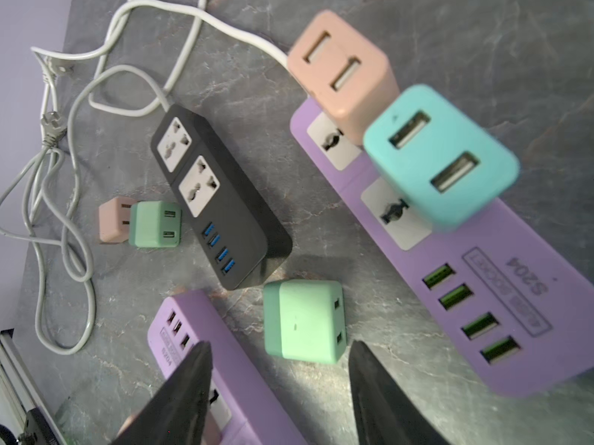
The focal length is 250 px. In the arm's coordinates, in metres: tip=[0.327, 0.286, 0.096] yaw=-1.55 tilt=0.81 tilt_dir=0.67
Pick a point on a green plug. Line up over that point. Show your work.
Green plug: at (301, 321)
Spot straight below the gripper: (328, 322)
Gap right in the picture ≈ -0.017 m
Gap up in the picture ≈ -0.001 m
Picture right, in the arm's axes = (cos(yaw), sin(yaw)) = (cos(-1.55), sin(-1.55)) = (0.021, -1.000)
Picture up, in the arm's axes = (-sin(yaw), cos(yaw)) = (1.000, 0.021)
Move = gap right × picture right + gap up × picture up = -0.017 × (0.021, -1.000) + (-0.001) × (1.000, 0.021) = (-0.001, 0.017) m
Target = tip + move = (0.327, 0.286) + (-0.001, 0.017) = (0.326, 0.303) m
Distance to move = √((-0.001)² + 0.017²) = 0.017 m
Lined up before moving (within 0.02 m)? 0.017 < 0.02, so yes
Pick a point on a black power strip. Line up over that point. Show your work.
Black power strip: at (222, 197)
Spot straight below the gripper: (328, 322)
Gap right in the picture ≈ -0.075 m
Gap up in the picture ≈ 0.073 m
Picture right, in the arm's axes = (cos(yaw), sin(yaw)) = (cos(-1.55), sin(-1.55)) = (0.021, -1.000)
Picture up, in the arm's axes = (-sin(yaw), cos(yaw)) = (1.000, 0.021)
Move = gap right × picture right + gap up × picture up = -0.075 × (0.021, -1.000) + 0.073 × (1.000, 0.021) = (0.071, 0.077) m
Target = tip + move = (0.327, 0.286) + (0.071, 0.077) = (0.398, 0.363) m
Distance to move = √(0.071² + 0.077²) = 0.105 m
Lined up before moving (within 0.02 m)? 0.105 ≥ 0.02, so no
